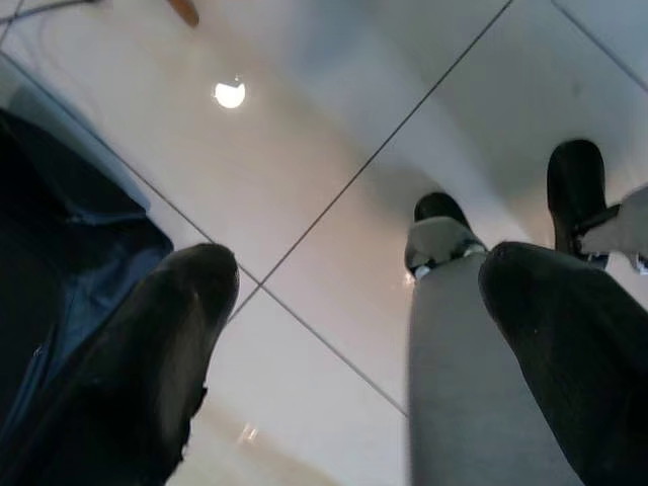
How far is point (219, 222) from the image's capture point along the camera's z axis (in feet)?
2.154

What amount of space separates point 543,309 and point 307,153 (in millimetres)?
566

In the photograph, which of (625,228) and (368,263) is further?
(368,263)

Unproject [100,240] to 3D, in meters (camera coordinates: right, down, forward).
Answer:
(-0.315, -0.005, 0.565)

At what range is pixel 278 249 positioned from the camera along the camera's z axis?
66.0 cm

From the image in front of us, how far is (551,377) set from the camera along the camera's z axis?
0.076 meters

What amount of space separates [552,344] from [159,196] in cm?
66.4

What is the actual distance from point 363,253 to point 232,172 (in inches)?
9.50

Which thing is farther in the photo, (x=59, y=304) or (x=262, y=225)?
(x=262, y=225)

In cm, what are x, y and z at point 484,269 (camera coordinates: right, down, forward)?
(4.0, 0.7, 10.5)

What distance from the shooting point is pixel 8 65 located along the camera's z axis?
63.4cm

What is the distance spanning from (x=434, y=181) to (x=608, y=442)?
1.895 feet

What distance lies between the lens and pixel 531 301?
8.3 cm

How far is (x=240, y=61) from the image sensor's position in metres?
0.599

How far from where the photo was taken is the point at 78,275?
497 millimetres

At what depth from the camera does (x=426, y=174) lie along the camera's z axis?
61.4 centimetres

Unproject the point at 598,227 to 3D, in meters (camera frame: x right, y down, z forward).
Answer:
(0.310, -0.020, 0.467)

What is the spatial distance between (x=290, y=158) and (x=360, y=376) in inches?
15.25

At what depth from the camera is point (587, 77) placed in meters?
0.571

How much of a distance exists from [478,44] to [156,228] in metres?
0.561
